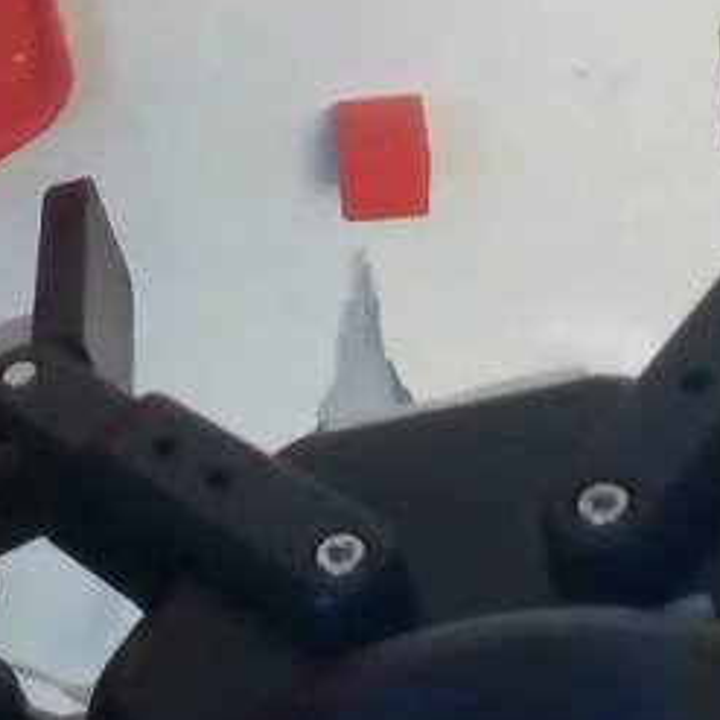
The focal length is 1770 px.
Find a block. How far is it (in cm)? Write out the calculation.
Position in the image: (380, 135)
Endpoints: (379, 99), (388, 218)
Apparent span = sqrt((388 - 379)^2 + (218 - 99)^2) = 119 px
Physical span: about 4.0 cm
Distance = focal length * physical span / apparent span = 1770 * 4.0 / 119 = 59.5 cm
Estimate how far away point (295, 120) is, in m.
0.595
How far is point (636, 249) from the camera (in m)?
0.638
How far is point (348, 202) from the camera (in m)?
0.583
